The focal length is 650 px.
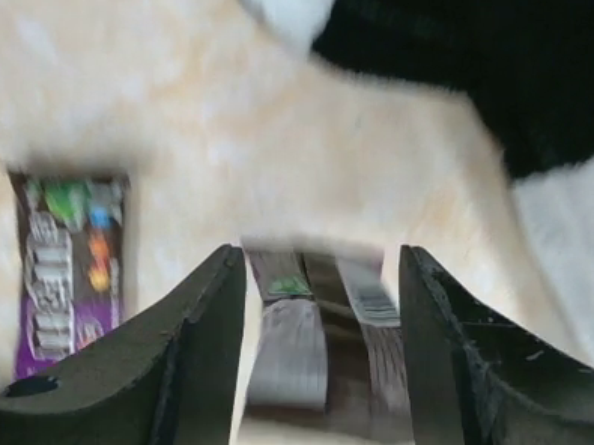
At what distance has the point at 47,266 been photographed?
32.4cm

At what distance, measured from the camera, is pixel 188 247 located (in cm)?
34.3

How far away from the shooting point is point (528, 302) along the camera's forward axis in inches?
13.73

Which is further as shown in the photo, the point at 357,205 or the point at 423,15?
the point at 357,205

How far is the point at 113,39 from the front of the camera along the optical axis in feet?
1.068

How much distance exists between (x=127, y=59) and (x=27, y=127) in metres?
0.061

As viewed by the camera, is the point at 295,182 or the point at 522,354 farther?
the point at 295,182

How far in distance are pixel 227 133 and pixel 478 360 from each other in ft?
0.867

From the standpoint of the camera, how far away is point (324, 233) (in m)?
0.342

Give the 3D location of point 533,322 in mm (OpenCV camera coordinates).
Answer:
(128, 54, 351)

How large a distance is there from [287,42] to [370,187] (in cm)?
8.5

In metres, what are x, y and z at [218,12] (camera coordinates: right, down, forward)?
(-0.040, -0.106, 0.324)

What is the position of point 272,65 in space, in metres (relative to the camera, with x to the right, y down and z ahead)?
(-0.012, -0.081, 0.329)

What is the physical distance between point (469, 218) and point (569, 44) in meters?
0.133

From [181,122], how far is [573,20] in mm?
194

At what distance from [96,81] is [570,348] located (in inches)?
11.33

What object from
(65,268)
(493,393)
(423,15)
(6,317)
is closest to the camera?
(493,393)

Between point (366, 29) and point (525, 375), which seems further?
point (366, 29)

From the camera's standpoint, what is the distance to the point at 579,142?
244 mm

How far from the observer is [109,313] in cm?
32.9

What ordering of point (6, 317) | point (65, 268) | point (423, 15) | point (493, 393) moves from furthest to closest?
point (6, 317), point (65, 268), point (423, 15), point (493, 393)

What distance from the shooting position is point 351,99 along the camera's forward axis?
1.087 feet

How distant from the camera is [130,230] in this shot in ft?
1.119
